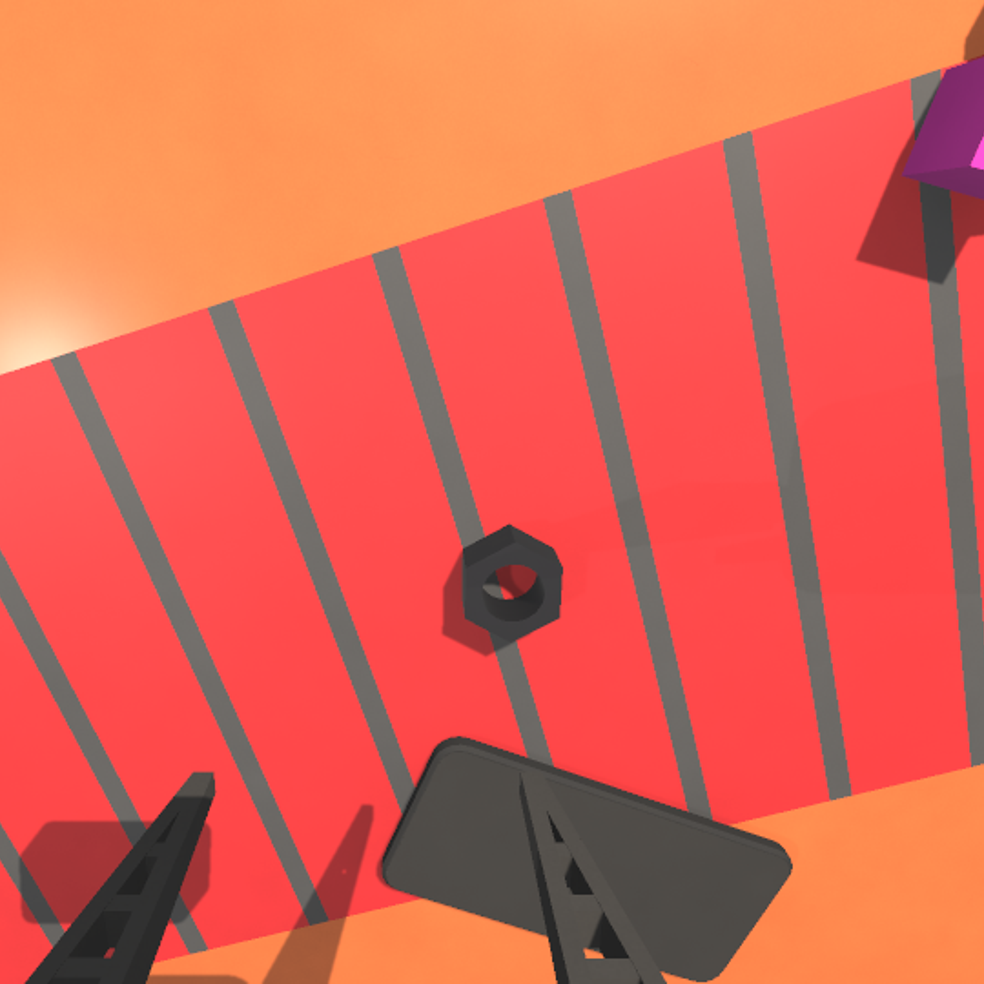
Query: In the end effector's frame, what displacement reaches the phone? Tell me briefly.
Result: You'd move 0.10 m right, 0.10 m down and 0.10 m forward.
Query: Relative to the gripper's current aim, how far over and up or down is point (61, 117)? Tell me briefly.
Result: Needs 0.09 m left and 0.15 m up to point at point (61, 117).
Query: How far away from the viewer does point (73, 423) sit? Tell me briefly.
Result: Estimated at 0.25 m.
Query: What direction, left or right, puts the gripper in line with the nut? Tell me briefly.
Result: Right, judging by the image.
